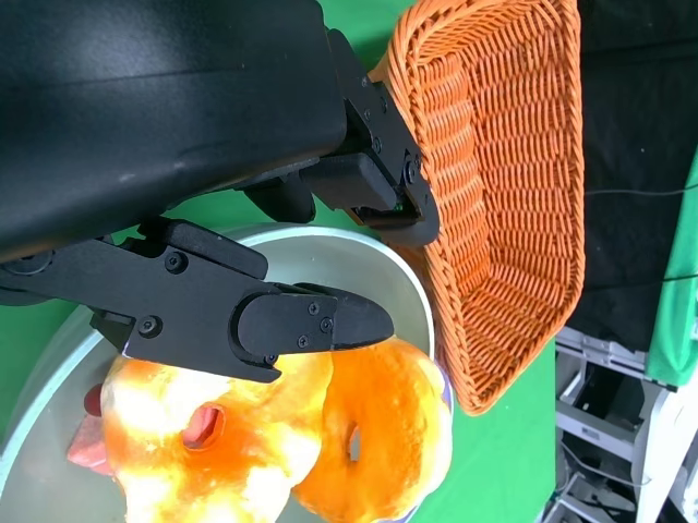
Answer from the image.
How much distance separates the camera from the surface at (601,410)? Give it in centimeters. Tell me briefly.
The estimated depth of the surface at (601,410) from the camera is 156.5 centimeters.
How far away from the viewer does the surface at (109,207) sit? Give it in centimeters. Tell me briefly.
Looking through the camera, the surface at (109,207) is about 5.6 centimeters away.
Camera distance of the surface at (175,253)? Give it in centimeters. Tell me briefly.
The surface at (175,253) lies at roughly 8.1 centimeters from the camera.
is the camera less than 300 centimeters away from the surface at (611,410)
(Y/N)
Y.
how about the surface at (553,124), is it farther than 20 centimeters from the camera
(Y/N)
Y.
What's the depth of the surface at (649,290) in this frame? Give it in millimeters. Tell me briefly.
From the viewpoint of this photo, the surface at (649,290) is 803 millimeters away.
